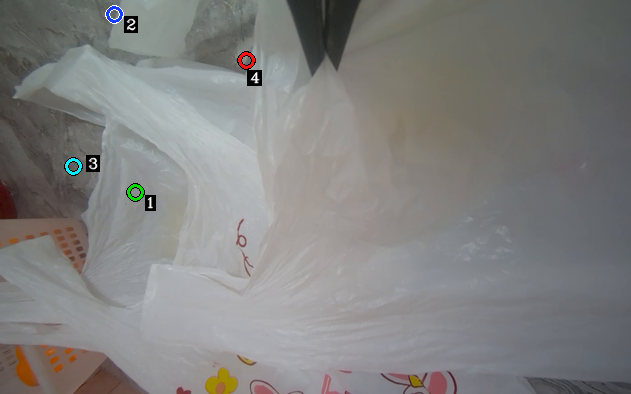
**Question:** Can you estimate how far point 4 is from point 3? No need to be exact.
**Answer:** 13 in.

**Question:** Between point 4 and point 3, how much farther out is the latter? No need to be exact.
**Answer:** 5 in.

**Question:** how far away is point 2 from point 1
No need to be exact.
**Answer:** 7 in.

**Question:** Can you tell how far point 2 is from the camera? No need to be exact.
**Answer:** 10 in.

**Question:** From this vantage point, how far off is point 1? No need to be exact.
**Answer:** 10 in.

